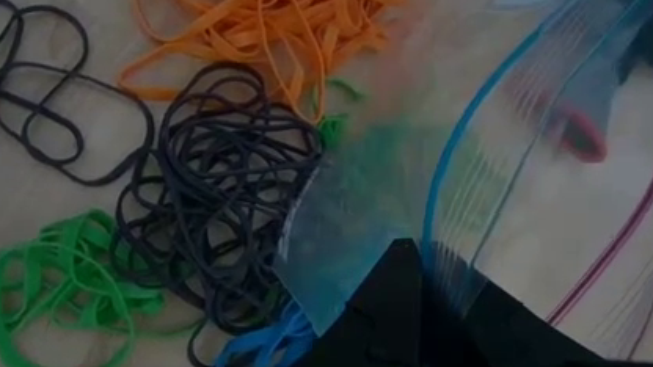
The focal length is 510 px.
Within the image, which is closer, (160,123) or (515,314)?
(515,314)

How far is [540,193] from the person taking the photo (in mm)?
327

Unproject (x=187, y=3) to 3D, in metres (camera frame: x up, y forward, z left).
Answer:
(0.087, 0.249, 0.067)

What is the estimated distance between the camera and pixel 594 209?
13.56 inches

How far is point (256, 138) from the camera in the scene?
0.832 ft

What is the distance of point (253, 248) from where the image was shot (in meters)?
0.243

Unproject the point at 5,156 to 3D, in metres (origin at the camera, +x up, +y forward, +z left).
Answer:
(0.012, 0.220, 0.132)

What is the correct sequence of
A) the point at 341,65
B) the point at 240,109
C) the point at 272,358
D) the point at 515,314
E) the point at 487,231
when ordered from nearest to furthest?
the point at 515,314 < the point at 272,358 < the point at 240,109 < the point at 341,65 < the point at 487,231

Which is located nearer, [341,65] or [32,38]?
[32,38]

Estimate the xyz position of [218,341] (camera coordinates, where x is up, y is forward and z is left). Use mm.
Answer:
(-72, 238, 49)

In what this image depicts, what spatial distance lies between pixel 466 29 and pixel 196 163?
0.192 meters

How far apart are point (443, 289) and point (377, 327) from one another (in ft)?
0.054

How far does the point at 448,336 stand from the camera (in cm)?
7.4

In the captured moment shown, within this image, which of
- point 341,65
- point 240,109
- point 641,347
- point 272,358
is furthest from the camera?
point 641,347

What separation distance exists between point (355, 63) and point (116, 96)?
0.410 feet

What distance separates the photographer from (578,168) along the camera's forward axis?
343mm

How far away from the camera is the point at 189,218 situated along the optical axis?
9.28 inches

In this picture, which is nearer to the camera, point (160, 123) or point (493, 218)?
point (160, 123)

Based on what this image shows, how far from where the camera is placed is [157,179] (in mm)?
237

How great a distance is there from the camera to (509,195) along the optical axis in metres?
0.317

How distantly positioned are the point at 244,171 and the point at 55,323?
0.326 feet

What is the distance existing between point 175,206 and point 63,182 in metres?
0.047

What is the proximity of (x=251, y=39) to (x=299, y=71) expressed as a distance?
29mm
